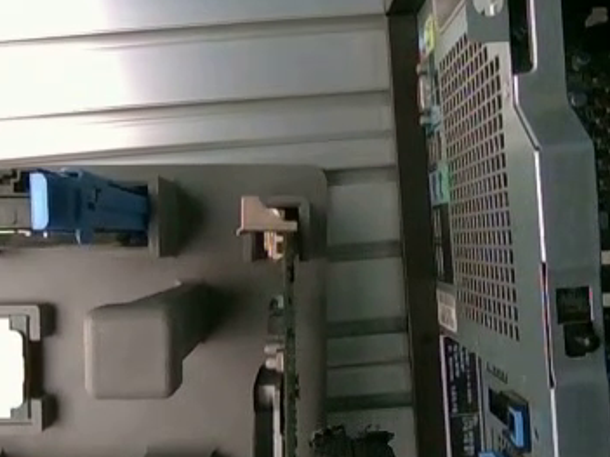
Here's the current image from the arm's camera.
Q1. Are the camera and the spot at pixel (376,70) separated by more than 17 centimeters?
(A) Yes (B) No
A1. (A)

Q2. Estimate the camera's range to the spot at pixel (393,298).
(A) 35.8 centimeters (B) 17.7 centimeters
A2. (A)

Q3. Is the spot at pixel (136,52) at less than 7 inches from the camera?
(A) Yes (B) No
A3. (B)

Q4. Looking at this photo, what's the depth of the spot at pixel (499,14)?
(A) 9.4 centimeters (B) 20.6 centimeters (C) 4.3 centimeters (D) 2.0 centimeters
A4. (B)

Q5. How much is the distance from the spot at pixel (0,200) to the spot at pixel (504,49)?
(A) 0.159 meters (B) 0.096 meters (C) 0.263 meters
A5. (A)

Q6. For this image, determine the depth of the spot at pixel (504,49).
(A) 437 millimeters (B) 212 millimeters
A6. (B)

